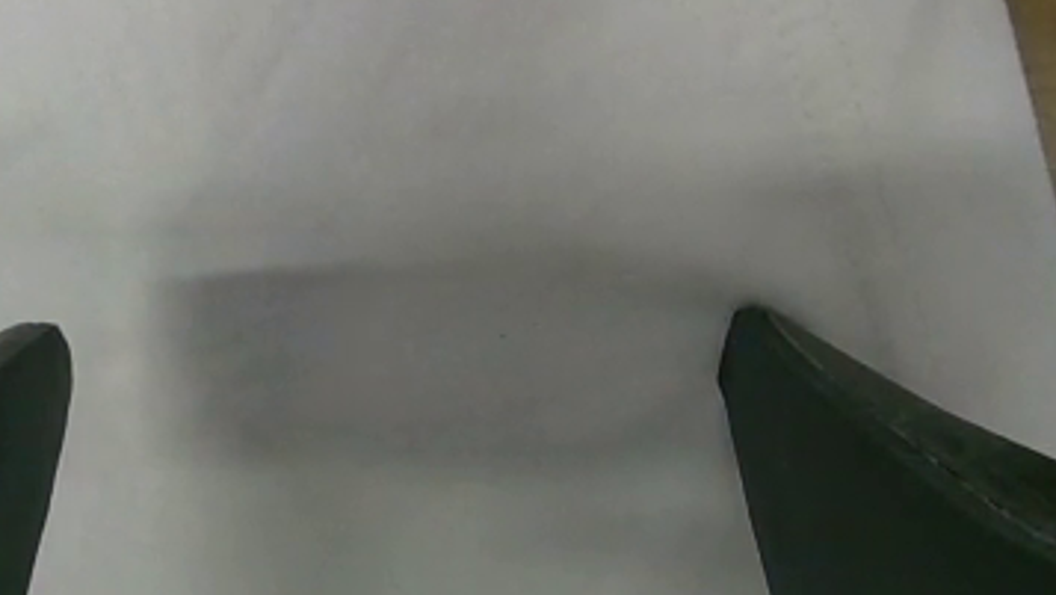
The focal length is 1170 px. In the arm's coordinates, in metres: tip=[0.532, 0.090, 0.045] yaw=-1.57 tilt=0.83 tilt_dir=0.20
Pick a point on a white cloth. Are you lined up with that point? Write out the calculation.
White cloth: pixel (391, 119)
Where the gripper would land if lowered vertically: (416, 328)
Error right in the picture ≈ -0.002 m
Error up in the picture ≈ 0.029 m
Picture right, in the arm's axes = (cos(yaw), sin(yaw)) = (cos(-1.57), sin(-1.57)) = (0.001, -1.000)
Picture up, in the arm's axes = (-sin(yaw), cos(yaw)) = (1.000, 0.001)
Move = error right · picture right + error up · picture up = -0.002 · (0.001, -1.000) + 0.029 · (1.000, 0.001) = (0.029, 0.002) m
Target = tip + move = (0.532, 0.090) + (0.029, 0.002) = (0.561, 0.092) m
Distance to move = √(0.029² + 0.002²) = 0.029 m
Lined up (within 0.02 m)? 0.029 ≥ 0.02, so no
